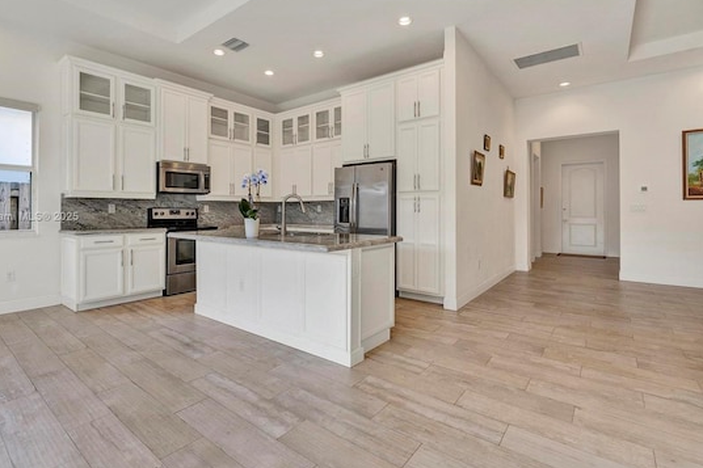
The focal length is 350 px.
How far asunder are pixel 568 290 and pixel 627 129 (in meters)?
2.74

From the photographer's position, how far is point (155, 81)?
4255 mm

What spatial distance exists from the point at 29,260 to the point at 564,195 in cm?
1016

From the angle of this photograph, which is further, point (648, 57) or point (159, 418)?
point (648, 57)

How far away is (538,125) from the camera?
615 cm

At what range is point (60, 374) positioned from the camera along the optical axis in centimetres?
226

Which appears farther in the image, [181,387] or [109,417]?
[181,387]

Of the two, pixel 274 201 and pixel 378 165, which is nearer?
pixel 378 165

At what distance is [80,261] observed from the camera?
11.8ft

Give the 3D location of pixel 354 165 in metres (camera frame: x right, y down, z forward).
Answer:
(0.03, -0.93, 4.60)

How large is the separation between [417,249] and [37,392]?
357 cm

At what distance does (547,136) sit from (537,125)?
0.27m

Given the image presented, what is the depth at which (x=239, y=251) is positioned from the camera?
3.20m

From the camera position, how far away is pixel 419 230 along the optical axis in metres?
4.21

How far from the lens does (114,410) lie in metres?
1.86

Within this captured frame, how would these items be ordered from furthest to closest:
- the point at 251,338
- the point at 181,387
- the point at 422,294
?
the point at 422,294 > the point at 251,338 > the point at 181,387

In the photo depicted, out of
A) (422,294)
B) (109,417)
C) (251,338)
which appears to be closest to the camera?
(109,417)

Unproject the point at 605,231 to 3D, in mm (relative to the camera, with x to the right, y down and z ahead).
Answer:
(5771, -90, 8306)

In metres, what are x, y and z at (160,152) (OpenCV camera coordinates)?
(-2.54, -1.08, 4.38)

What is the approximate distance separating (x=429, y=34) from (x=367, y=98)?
40.8 inches

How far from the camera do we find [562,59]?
15.2ft

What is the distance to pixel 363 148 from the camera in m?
4.59

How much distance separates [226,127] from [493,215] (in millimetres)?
4284
